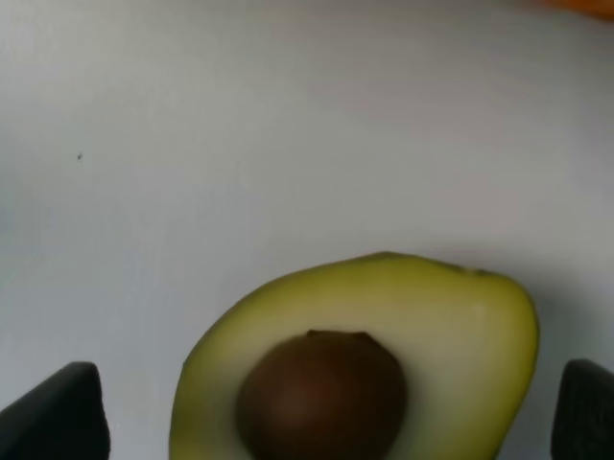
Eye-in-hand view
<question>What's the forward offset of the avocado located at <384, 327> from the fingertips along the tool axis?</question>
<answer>15 mm</answer>
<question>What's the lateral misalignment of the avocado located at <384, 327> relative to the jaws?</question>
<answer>right 13 mm</answer>
